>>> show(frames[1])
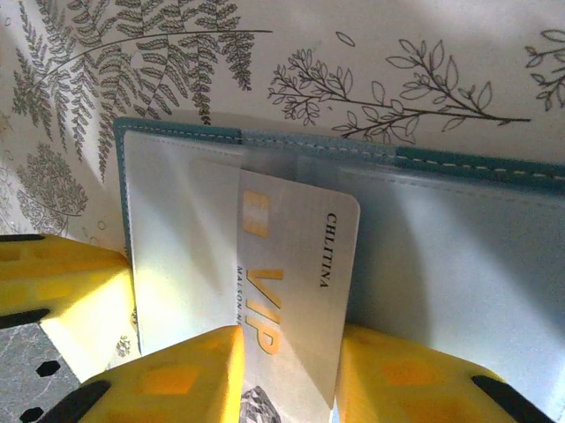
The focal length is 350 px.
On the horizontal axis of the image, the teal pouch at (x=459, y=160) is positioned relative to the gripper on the right.
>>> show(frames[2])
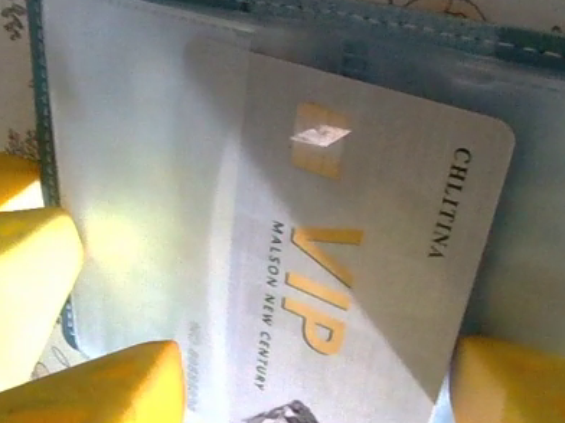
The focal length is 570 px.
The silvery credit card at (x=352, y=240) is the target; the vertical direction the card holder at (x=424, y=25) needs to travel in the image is down.
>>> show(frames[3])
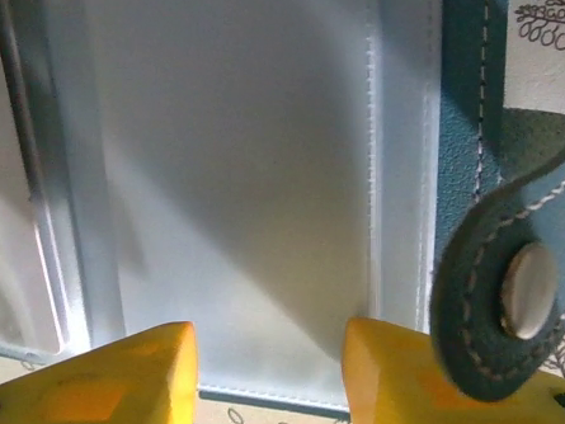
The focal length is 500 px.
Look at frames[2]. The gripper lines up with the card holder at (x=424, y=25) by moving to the right.
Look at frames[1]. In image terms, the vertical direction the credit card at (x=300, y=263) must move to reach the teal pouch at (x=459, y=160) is up.
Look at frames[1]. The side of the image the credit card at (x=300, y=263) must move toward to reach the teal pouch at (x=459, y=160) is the right.
